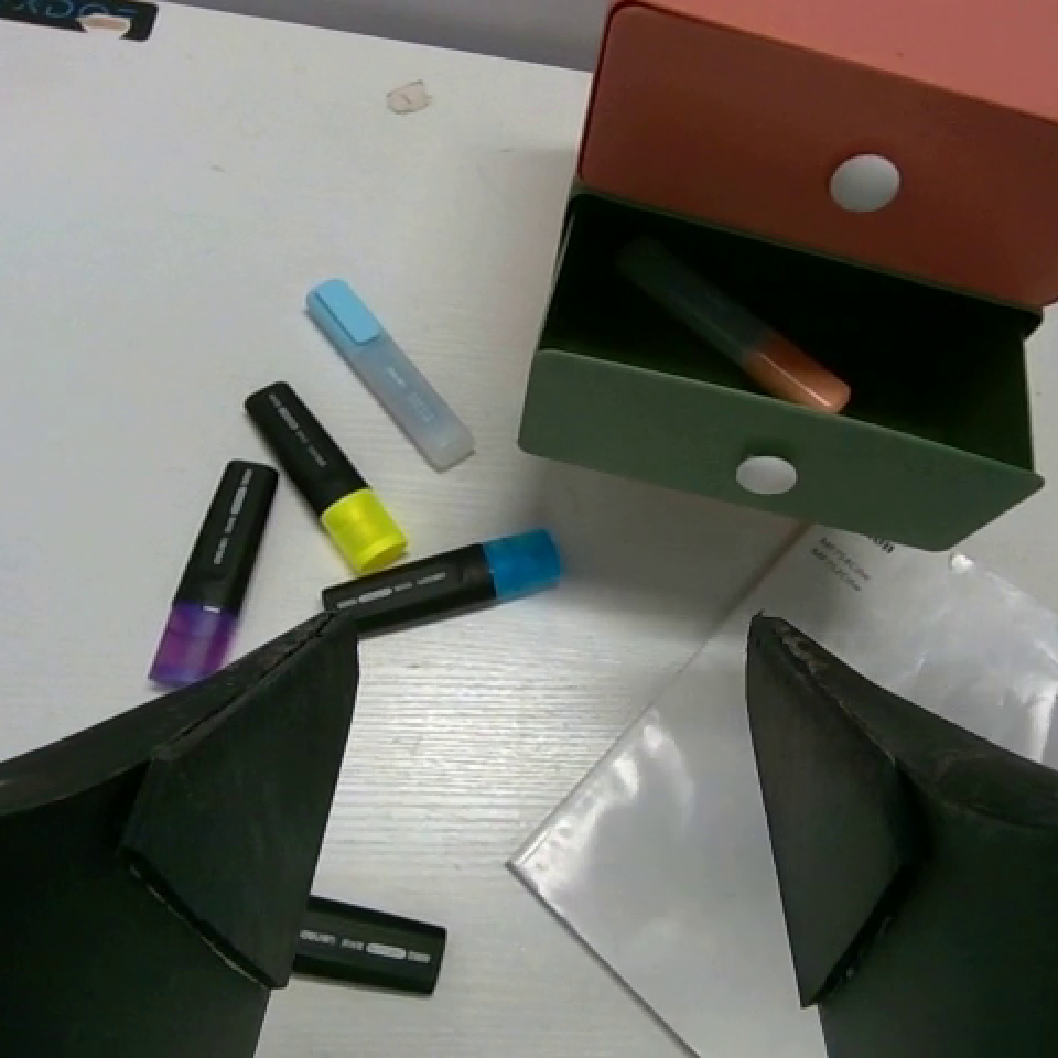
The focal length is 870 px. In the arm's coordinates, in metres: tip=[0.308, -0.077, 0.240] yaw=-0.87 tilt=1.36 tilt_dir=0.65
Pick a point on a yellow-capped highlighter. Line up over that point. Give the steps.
Yellow-capped highlighter: at (314, 461)
Spot straight below the gripper: (452, 832)
Error right in the image ≈ -0.076 m
Error up in the image ≈ 0.157 m
Image right, in the arm's axes = (cos(yaw), sin(yaw)) = (cos(-0.87), sin(-0.87)) = (0.645, -0.764)
Image up, in the arm's axes = (-sin(yaw), cos(yaw)) = (0.764, 0.645)
Move = error right * image right + error up * image up = -0.076 * (0.645, -0.764) + 0.157 * (0.764, 0.645) = (0.071, 0.159) m
Target = tip + move = (0.308, -0.077) + (0.071, 0.159) = (0.379, 0.082) m
Distance to move = sqrt(0.071^2 + 0.159^2) = 0.174 m
Lined up already (within 0.02 m)? 0.174 >= 0.02, so no
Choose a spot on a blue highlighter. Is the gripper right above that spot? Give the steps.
Blue highlighter: at (422, 413)
Spot straight below the gripper: (452, 832)
Error right in the image ≈ -0.030 m
Error up in the image ≈ 0.191 m
Image right, in the arm's axes = (cos(yaw), sin(yaw)) = (cos(-0.87), sin(-0.87)) = (0.645, -0.764)
Image up, in the arm's axes = (-sin(yaw), cos(yaw)) = (0.764, 0.645)
Move = error right * image right + error up * image up = -0.030 * (0.645, -0.764) + 0.191 * (0.764, 0.645) = (0.127, 0.146) m
Target = tip + move = (0.308, -0.077) + (0.127, 0.146) = (0.435, 0.069) m
Distance to move = sqrt(0.127^2 + 0.146^2) = 0.194 m
Lined up (within 0.02 m)? 0.194 >= 0.02, so no
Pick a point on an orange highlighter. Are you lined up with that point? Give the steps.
Orange highlighter: at (706, 309)
Spot straight below the gripper: (452, 832)
Error right in the image ≈ 0.086 m
Error up in the image ≈ 0.202 m
Image right, in the arm's axes = (cos(yaw), sin(yaw)) = (cos(-0.87), sin(-0.87)) = (0.645, -0.764)
Image up, in the arm's axes = (-sin(yaw), cos(yaw)) = (0.764, 0.645)
Move = error right * image right + error up * image up = 0.086 * (0.645, -0.764) + 0.202 * (0.764, 0.645) = (0.210, 0.065) m
Target = tip + move = (0.308, -0.077) + (0.210, 0.065) = (0.518, -0.012) m
Distance to move = sqrt(0.210^2 + 0.065^2) = 0.220 m
Lined up (within 0.02 m)? 0.220 >= 0.02, so no
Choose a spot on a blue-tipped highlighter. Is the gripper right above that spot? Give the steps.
Blue-tipped highlighter: at (479, 574)
Spot straight below the gripper: (452, 832)
Error right in the image ≈ 0.003 m
Error up in the image ≈ 0.107 m
Image right, in the arm's axes = (cos(yaw), sin(yaw)) = (cos(-0.87), sin(-0.87)) = (0.645, -0.764)
Image up, in the arm's axes = (-sin(yaw), cos(yaw)) = (0.764, 0.645)
Move = error right * image right + error up * image up = 0.003 * (0.645, -0.764) + 0.107 * (0.764, 0.645) = (0.084, 0.067) m
Target = tip + move = (0.308, -0.077) + (0.084, 0.067) = (0.392, -0.010) m
Distance to move = sqrt(0.084^2 + 0.067^2) = 0.107 m
Lined up (within 0.02 m)? 0.107 >= 0.02, so no
